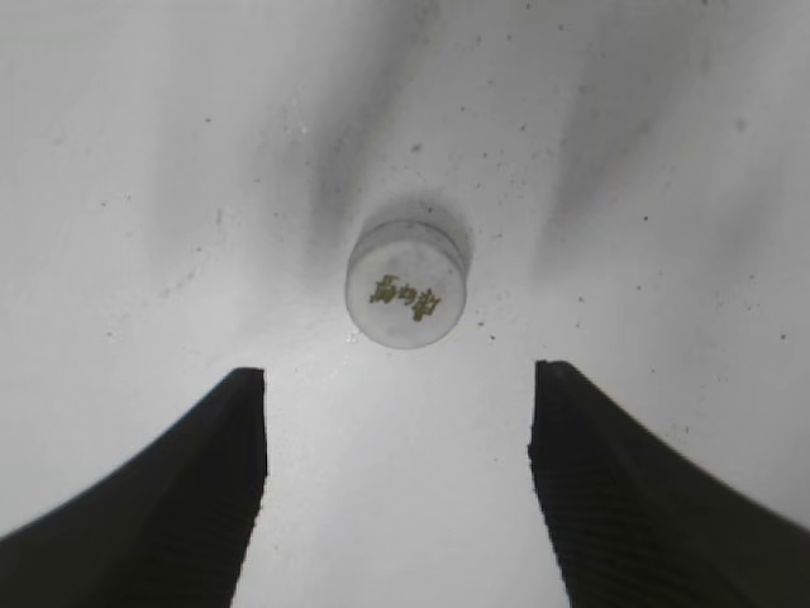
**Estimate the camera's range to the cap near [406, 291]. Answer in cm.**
14.9 centimeters

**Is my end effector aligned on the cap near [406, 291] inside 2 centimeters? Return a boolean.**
True

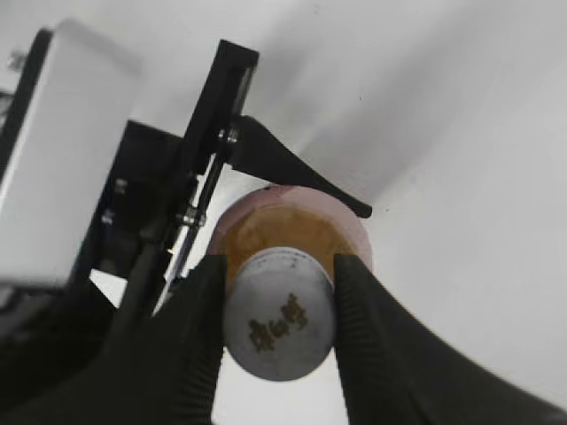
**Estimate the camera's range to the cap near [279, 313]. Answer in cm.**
10.0 centimeters

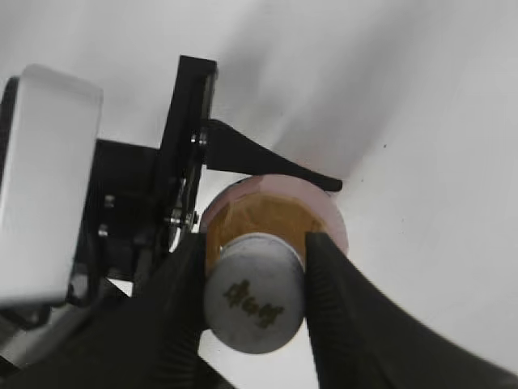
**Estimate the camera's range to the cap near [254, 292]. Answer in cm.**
10.2 centimeters

